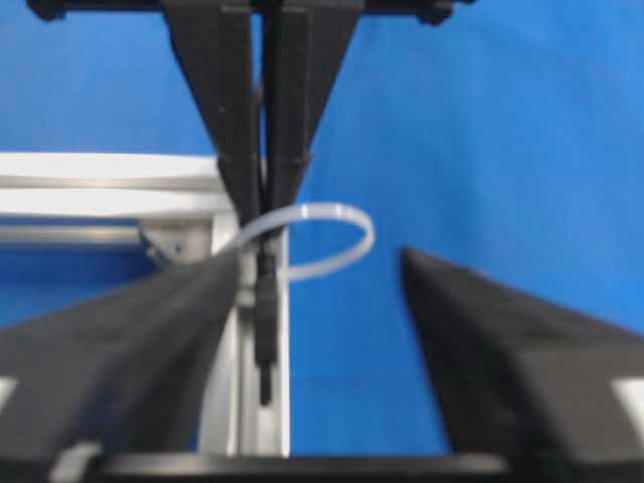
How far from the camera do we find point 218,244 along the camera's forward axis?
0.811ft

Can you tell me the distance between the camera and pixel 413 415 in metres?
0.245

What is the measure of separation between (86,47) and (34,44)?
27mm

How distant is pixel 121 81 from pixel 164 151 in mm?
53

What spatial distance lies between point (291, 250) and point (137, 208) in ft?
0.226

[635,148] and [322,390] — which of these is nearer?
[322,390]

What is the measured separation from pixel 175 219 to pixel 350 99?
5.01 inches

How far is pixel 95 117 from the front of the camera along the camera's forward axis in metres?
0.313

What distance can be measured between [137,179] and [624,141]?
0.248 m

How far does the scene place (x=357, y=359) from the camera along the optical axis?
256 millimetres

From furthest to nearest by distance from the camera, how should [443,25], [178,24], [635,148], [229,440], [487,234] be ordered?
[443,25], [635,148], [487,234], [229,440], [178,24]

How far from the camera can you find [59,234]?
10.31 inches

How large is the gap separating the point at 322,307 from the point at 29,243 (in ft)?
0.405

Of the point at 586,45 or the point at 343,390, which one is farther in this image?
the point at 586,45

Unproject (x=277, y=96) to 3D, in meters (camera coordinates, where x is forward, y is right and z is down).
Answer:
(0.188, -0.010, -0.041)

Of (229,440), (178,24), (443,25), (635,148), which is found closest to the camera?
(178,24)

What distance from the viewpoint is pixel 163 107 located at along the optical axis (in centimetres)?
32.1

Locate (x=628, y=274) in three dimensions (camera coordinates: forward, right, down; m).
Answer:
(0.289, 0.144, 0.017)

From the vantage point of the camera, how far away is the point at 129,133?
0.310 m

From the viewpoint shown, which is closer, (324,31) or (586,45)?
(324,31)

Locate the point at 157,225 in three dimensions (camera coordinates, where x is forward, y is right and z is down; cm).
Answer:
(25.4, -6.1, -0.5)

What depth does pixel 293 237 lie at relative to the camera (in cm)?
28.6

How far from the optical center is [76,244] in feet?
0.869
